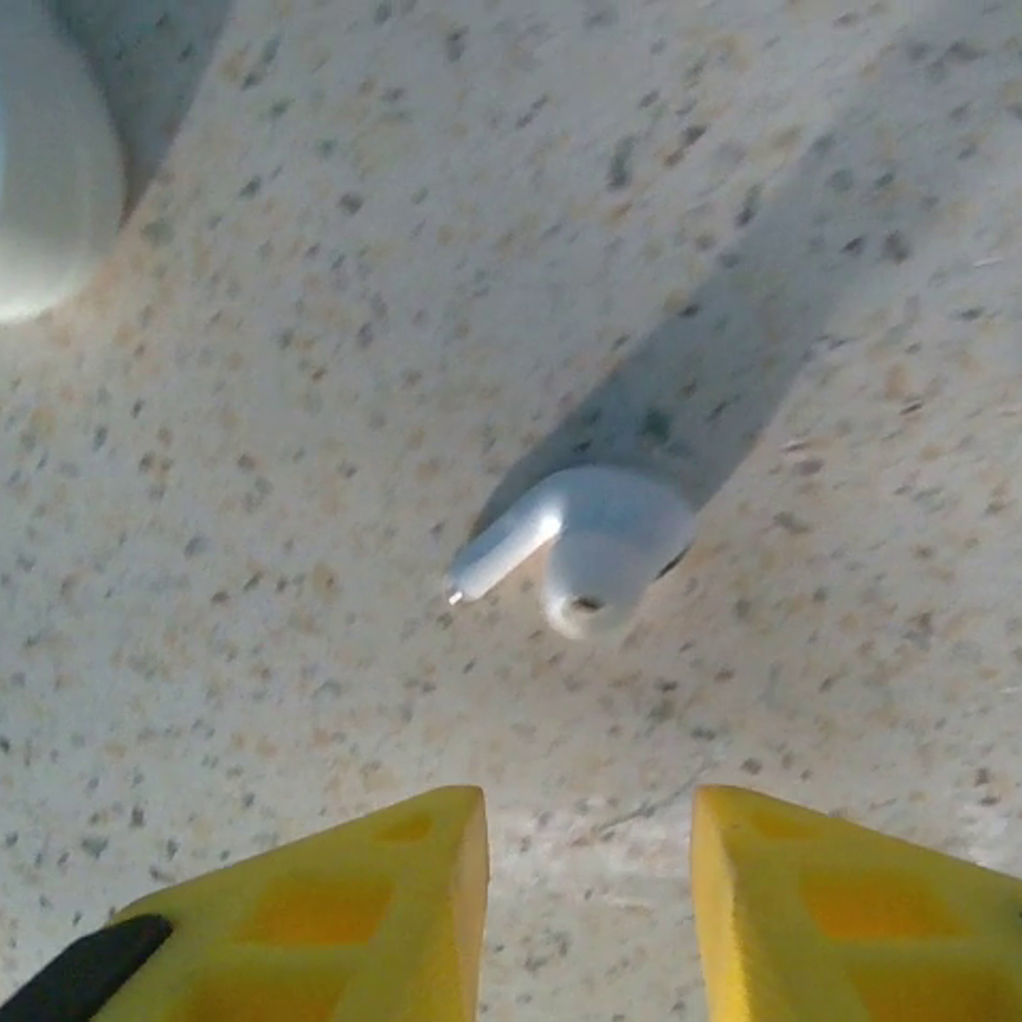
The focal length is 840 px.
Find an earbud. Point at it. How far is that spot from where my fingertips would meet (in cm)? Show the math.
Where the fingertips would meet: at (588, 829), depth ≈ 9.3 cm
Earbud: at (618, 522), depth ≈ 10.1 cm
Forward = object depth - fingertip depth = 10.1 - 9.3 = 0.8 cm
Right of the fingertips ≈ 0.4 cm
Down from the fingertips ≈ -3.4 cm
Total distance = √(forward² + right² + down²) = √(0.8² + 0.4² + (-3.4)²) = 3.5 cm
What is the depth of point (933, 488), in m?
0.102
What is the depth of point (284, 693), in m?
0.121
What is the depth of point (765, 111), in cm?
9.7
